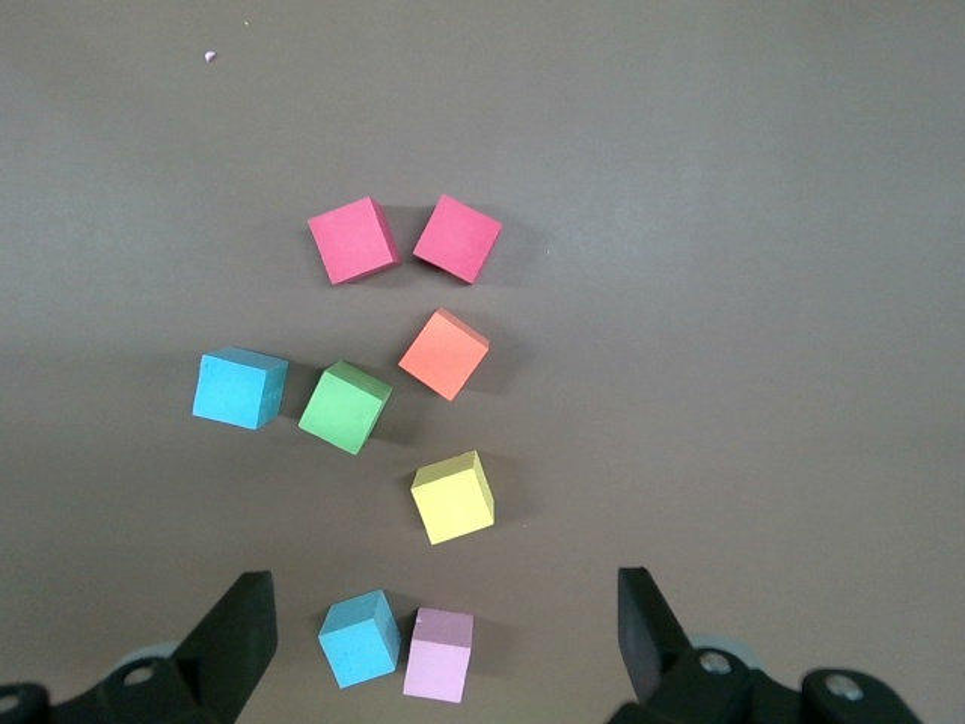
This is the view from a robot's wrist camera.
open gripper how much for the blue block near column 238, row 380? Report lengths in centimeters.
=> 7.6
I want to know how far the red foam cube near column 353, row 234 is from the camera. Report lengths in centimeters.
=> 51.0
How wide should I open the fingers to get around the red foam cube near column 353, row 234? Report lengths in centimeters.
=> 6.5
